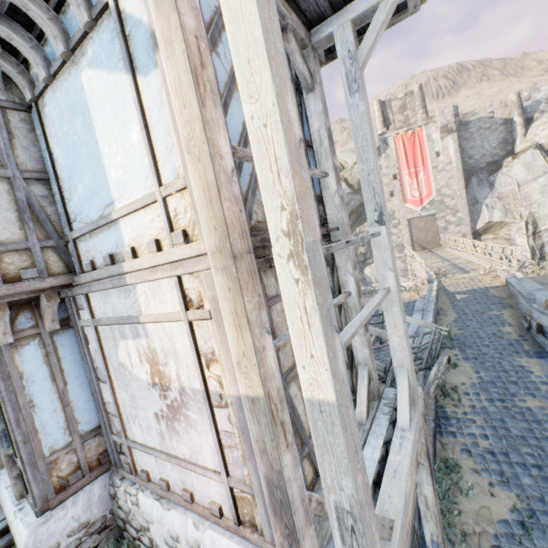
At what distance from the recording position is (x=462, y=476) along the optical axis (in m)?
6.11

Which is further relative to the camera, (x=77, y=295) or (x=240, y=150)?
(x=77, y=295)

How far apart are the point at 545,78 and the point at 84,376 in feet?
289

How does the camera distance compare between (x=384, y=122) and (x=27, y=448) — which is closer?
(x=27, y=448)

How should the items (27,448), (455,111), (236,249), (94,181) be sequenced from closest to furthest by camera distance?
(236,249) → (94,181) → (27,448) → (455,111)

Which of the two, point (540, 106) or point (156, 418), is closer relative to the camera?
point (156, 418)

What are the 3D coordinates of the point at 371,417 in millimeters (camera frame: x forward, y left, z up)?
(4231, -1501, -2200)

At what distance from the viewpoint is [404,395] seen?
13.3 ft

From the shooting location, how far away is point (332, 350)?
6.10 ft

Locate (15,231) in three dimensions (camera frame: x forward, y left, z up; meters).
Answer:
(3.44, 3.22, 0.53)

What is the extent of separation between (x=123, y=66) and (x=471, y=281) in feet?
57.9

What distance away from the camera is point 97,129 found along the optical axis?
298cm

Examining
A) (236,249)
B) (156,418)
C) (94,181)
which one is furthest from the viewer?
(156,418)

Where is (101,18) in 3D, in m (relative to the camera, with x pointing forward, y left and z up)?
(2.62, 1.64, 2.43)

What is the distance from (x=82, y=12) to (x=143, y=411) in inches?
173

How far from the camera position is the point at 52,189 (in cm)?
378

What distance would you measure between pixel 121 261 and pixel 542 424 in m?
10.0

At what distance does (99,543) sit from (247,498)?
2.99 meters

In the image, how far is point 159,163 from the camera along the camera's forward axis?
257cm

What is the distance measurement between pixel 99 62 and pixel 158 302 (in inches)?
97.7

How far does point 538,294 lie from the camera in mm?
9265

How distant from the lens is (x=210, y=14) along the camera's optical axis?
2.82 meters

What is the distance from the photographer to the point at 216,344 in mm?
2592
